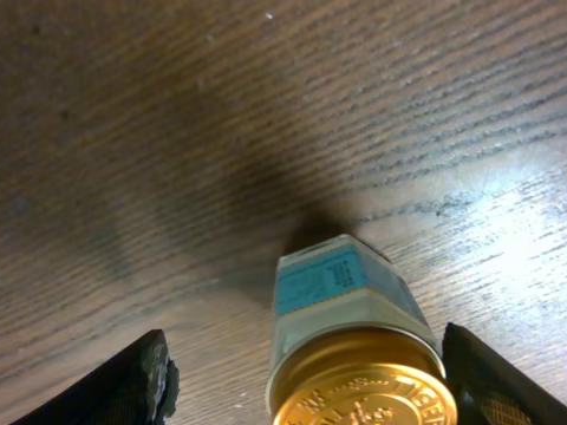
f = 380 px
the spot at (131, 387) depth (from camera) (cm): 6.9
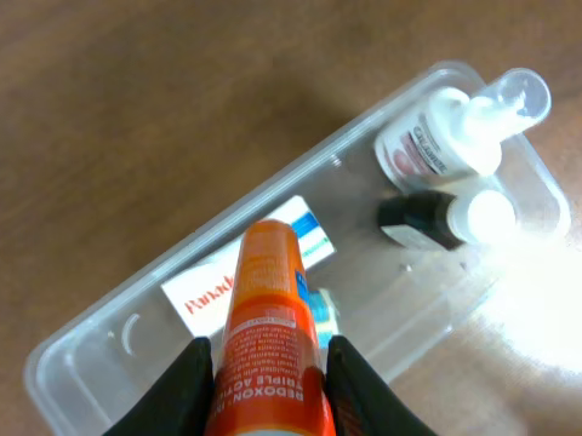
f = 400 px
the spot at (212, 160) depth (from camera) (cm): 32.1
